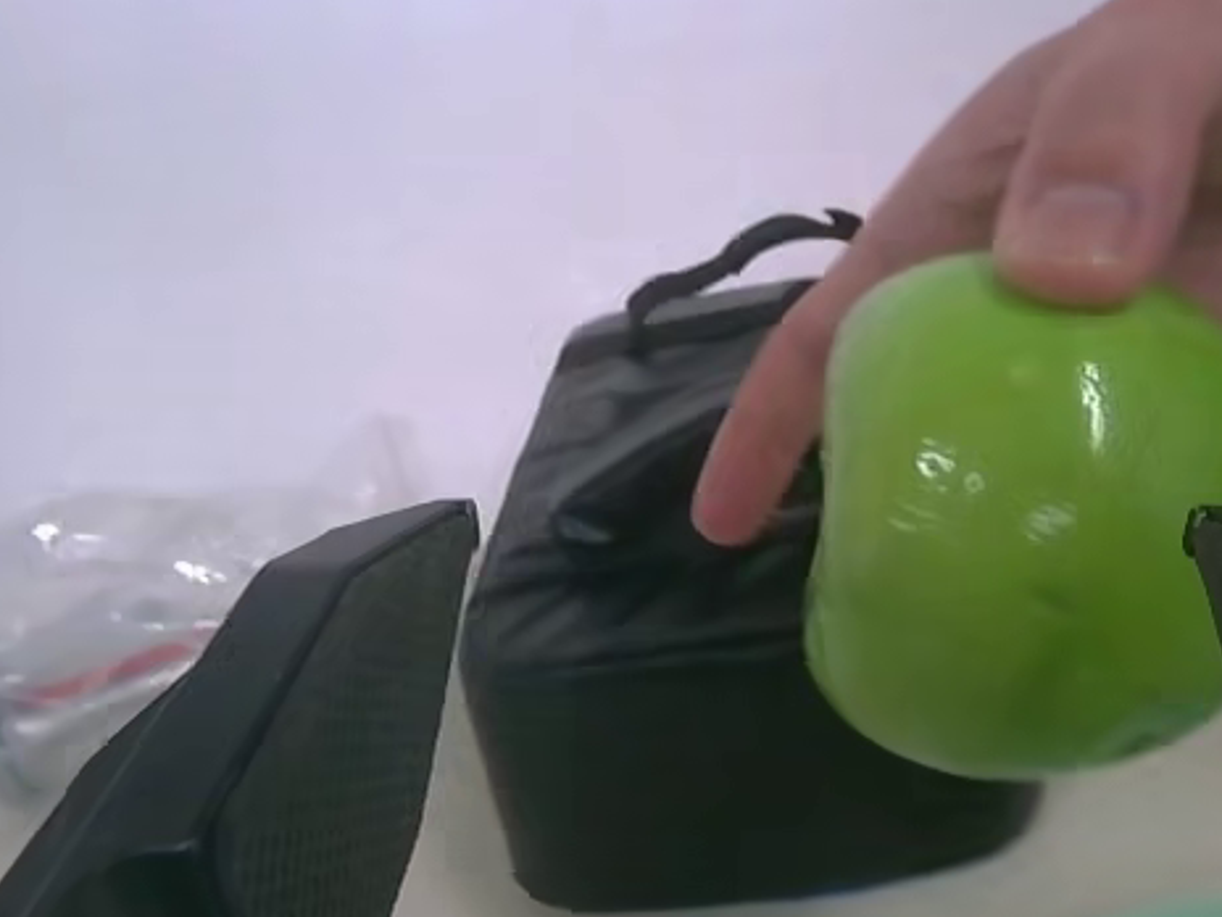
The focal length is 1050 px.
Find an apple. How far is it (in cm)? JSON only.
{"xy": [1012, 628], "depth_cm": 11.7}
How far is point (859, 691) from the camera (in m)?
0.136
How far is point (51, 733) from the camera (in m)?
0.444
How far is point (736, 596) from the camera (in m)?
0.335
